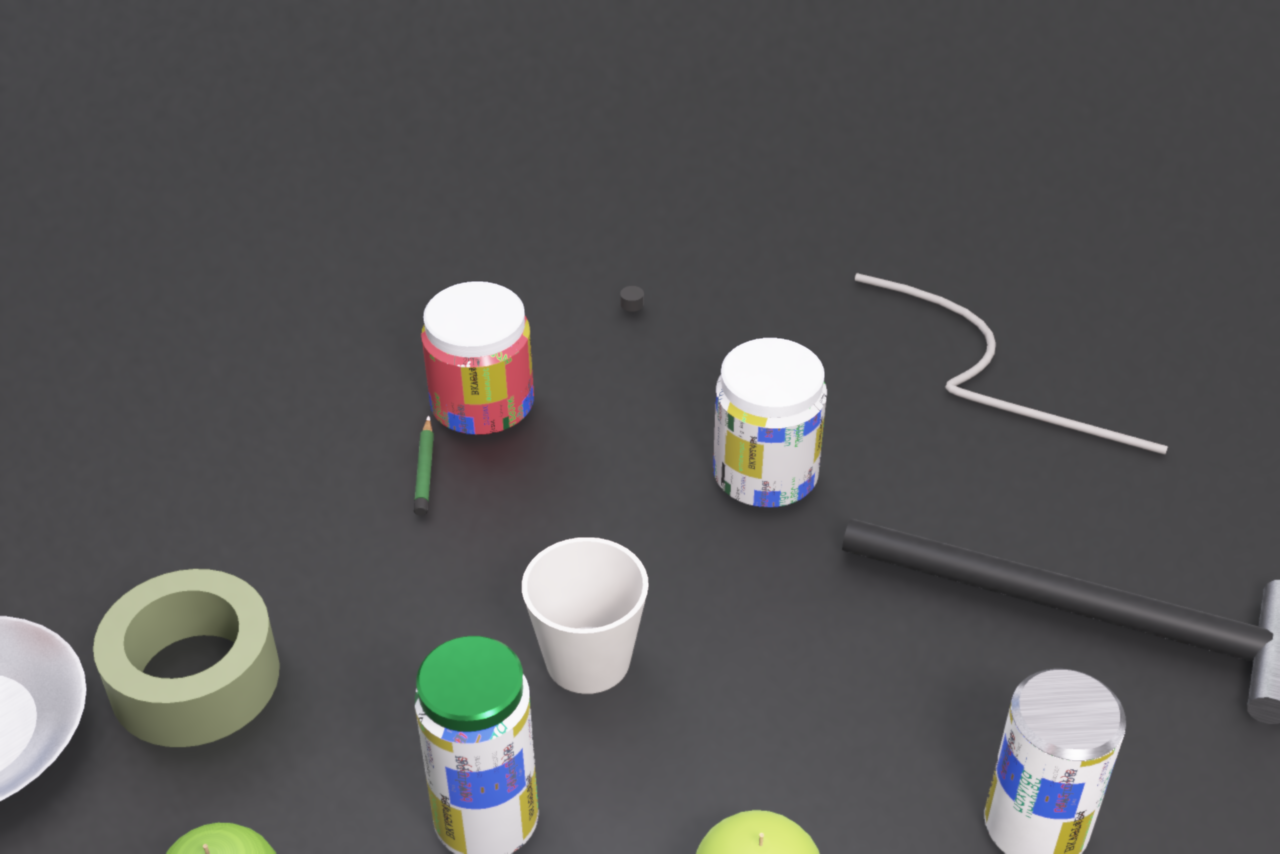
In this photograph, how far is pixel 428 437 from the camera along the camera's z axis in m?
1.297

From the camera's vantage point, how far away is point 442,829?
1022 millimetres

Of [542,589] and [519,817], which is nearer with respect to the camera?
[519,817]

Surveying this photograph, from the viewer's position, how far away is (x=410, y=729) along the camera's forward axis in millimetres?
1107

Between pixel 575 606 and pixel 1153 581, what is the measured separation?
1.380 feet

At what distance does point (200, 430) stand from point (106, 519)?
0.110 metres

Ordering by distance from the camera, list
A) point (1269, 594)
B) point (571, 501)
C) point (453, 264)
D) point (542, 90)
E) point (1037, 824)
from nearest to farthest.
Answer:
point (1037, 824) → point (1269, 594) → point (571, 501) → point (453, 264) → point (542, 90)

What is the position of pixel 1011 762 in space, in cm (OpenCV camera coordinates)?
(22.1, 19.9, 98.3)

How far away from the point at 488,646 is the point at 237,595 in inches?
9.69

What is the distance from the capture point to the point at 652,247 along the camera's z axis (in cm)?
149.1

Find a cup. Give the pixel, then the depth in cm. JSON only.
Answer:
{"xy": [586, 600], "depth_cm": 115.2}

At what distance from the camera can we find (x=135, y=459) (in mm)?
1295

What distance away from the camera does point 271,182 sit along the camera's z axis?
1.566 m

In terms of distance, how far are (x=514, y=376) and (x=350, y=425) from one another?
0.477ft

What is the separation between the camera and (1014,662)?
1147mm

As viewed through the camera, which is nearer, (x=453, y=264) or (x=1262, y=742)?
(x=1262, y=742)

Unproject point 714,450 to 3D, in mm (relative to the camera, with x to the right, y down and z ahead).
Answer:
(57, 18, 1259)

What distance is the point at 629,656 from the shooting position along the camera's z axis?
3.687 ft
